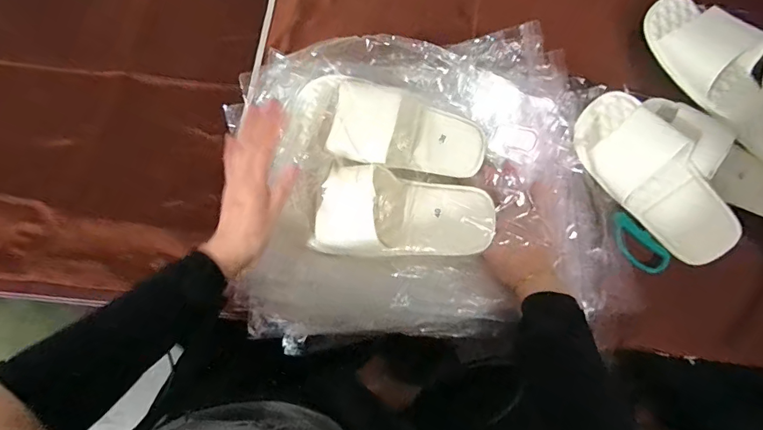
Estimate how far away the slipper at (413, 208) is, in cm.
50.2
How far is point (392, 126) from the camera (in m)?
0.491
